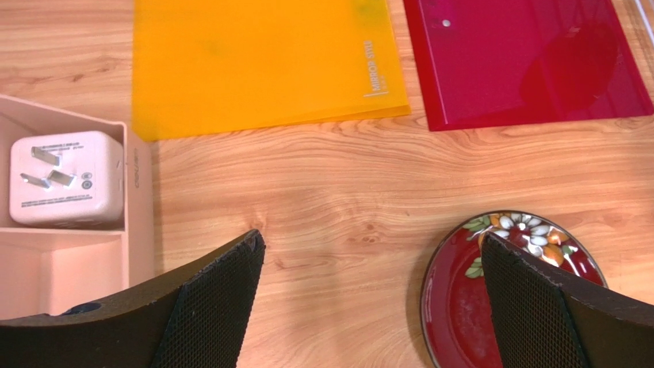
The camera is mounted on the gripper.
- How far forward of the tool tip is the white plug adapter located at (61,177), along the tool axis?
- 2.8 inches
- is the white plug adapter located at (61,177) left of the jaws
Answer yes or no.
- yes
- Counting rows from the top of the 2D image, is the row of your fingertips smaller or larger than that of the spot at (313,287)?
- smaller
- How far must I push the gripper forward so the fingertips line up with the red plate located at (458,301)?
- 1.7 inches
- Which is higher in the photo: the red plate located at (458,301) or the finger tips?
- the finger tips
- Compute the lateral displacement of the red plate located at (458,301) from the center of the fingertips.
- right: 2.7 inches
